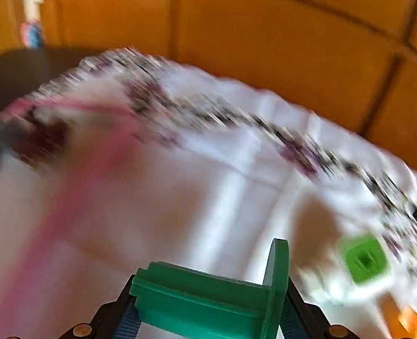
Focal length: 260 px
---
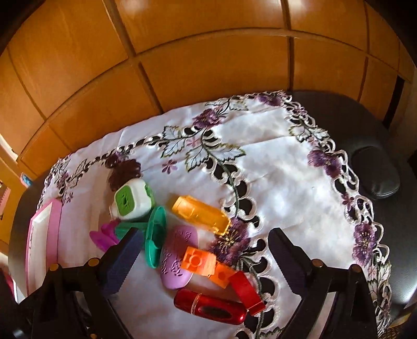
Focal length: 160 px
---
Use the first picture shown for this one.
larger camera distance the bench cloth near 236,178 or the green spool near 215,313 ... the bench cloth
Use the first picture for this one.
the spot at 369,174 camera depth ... 28.0 cm
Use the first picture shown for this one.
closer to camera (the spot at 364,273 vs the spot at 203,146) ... the spot at 364,273
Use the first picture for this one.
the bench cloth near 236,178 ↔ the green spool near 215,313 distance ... 16.8 cm
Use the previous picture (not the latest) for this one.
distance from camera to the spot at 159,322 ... 8.9 cm
